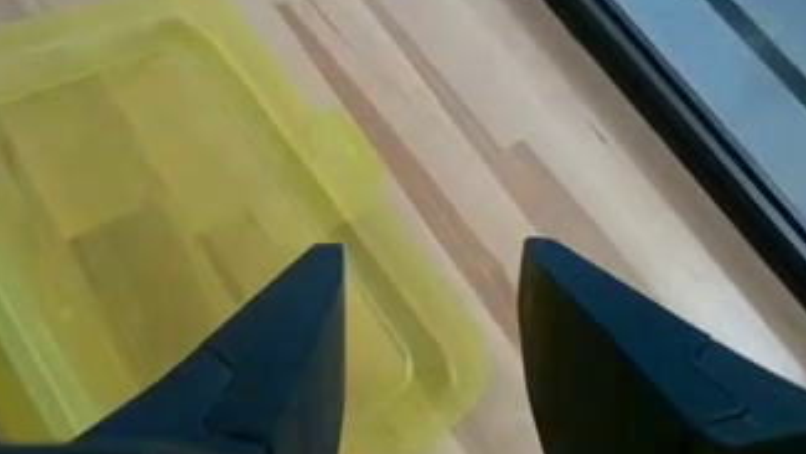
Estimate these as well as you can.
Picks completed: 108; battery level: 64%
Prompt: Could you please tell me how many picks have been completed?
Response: 108 picks

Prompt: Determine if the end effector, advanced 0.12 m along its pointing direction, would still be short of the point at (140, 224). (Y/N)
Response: Y

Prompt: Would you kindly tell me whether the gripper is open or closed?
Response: It is open.

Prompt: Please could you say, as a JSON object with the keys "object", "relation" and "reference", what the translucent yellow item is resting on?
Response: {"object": "translucent yellow item", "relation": "on", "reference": "wooden surface"}

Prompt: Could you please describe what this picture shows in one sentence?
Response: A robot gripper's two dark fingers are seen above a wooden surface with a translucent yellow, tray-like object on the left and a black-edged object at the upper right.

